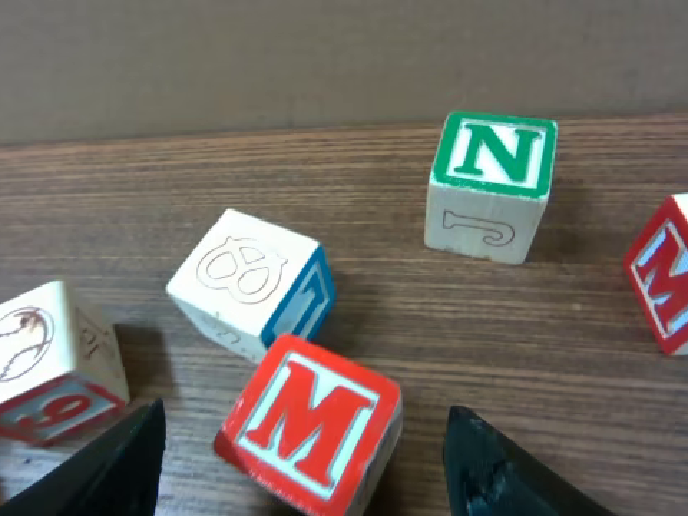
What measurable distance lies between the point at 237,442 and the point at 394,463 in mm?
44

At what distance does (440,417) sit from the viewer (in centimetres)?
12.1

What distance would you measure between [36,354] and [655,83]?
0.686 ft

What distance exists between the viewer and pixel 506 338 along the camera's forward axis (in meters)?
0.131

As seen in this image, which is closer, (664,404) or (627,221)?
(664,404)

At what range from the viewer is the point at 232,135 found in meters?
0.191

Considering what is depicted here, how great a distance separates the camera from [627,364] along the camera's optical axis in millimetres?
125

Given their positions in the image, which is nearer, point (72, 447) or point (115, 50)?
point (72, 447)

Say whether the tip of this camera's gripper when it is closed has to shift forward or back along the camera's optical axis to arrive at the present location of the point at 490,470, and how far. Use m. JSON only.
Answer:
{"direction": "back", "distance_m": 0.020}

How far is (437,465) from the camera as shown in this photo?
115mm

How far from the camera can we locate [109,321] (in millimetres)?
143

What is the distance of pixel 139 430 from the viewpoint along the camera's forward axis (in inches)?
3.10

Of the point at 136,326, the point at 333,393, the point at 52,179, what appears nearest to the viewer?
the point at 333,393

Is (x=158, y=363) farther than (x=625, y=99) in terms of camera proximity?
No

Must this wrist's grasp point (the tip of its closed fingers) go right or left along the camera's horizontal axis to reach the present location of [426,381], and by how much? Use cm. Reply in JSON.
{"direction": "right", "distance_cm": 3.0}

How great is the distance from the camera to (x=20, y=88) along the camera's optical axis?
0.182m

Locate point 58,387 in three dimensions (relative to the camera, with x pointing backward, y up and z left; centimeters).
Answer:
(-10.9, -3.2, 7.1)

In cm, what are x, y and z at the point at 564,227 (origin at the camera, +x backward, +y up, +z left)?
(-14.9, 0.9, -6.7)

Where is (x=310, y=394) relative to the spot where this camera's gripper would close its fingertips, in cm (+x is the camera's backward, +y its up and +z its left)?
(-0.2, 0.6, -0.1)

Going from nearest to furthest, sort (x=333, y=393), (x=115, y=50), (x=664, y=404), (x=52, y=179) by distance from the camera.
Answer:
1. (x=333, y=393)
2. (x=664, y=404)
3. (x=115, y=50)
4. (x=52, y=179)

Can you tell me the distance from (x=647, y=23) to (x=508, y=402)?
0.123 m

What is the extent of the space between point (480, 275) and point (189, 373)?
0.300 ft

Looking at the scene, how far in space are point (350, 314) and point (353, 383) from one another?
4.4cm

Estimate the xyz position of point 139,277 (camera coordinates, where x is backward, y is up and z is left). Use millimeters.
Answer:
(-156, -7, 71)

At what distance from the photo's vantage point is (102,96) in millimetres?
184

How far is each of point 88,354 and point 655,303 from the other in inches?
5.78

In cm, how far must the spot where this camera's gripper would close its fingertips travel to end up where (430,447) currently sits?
4.0
